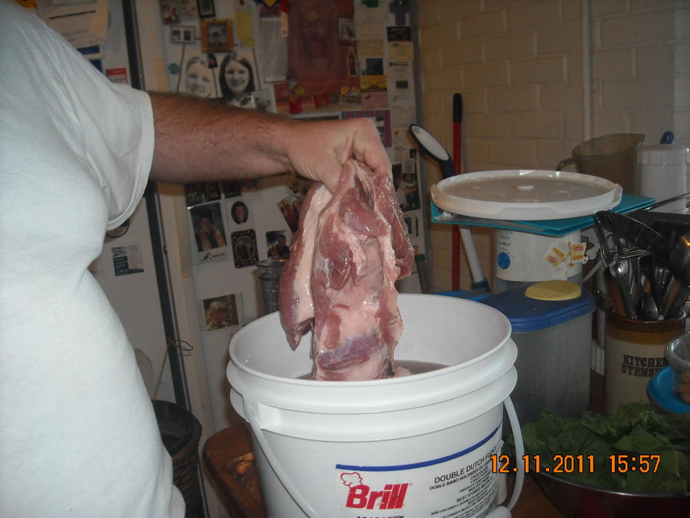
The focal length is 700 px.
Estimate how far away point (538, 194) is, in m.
1.215
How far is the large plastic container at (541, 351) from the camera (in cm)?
114.1
